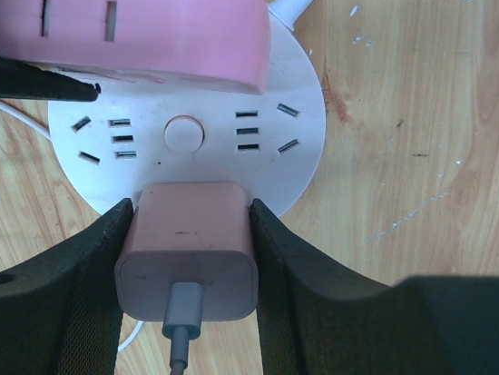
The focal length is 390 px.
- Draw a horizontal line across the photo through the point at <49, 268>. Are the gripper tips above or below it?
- Above.
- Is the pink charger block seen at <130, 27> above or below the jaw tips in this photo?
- Above.
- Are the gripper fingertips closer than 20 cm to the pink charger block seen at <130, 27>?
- Yes.
